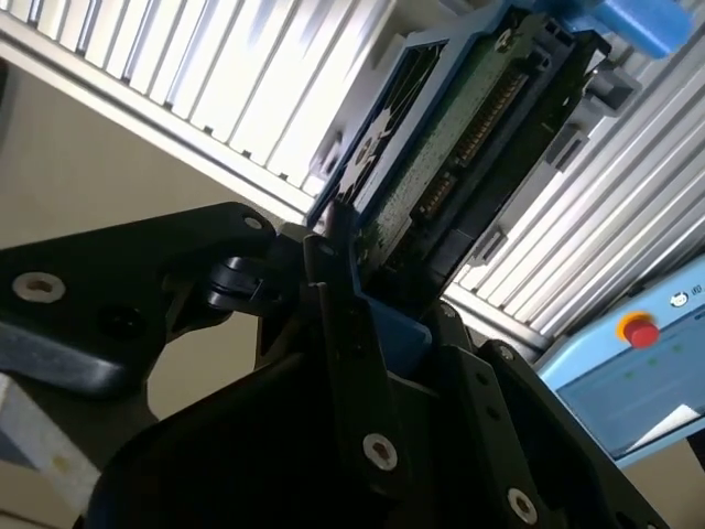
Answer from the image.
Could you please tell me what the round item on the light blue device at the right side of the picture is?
It is a red push button with an orange-yellow base.
From the green circuit board at column 441, row 153, how far is the surface at column 372, row 32? Roughly is fine. Say it as you would aloud.
twenty-nine centimetres
Depth of the surface at column 494, row 183 from the viewer? Roughly is fine. Say it as you would aloud.
twelve centimetres
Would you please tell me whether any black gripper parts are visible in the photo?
Yes, black gripper parts are visible.
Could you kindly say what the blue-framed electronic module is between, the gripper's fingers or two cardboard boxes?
Between the gripper's fingers
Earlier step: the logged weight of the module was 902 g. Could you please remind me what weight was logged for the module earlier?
The logged weight of the module was 902 g.
